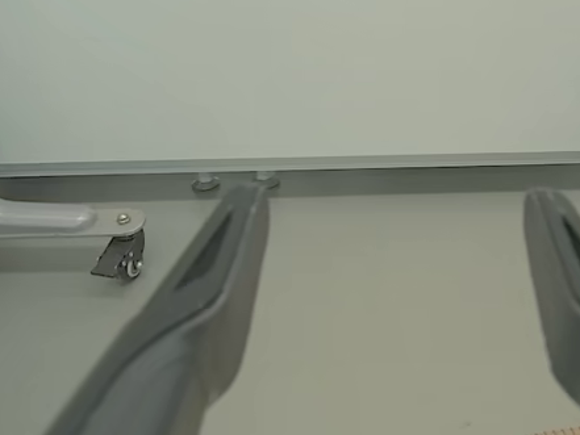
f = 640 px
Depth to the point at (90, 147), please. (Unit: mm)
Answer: 941 mm.
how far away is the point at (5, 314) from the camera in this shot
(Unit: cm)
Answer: I'd say 85.3 cm.
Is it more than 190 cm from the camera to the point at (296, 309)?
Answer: No
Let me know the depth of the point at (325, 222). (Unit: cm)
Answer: 94.8 cm, roughly.
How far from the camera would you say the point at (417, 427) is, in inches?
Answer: The point at (417, 427) sits about 26.0 in away.
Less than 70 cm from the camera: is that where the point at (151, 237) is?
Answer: No
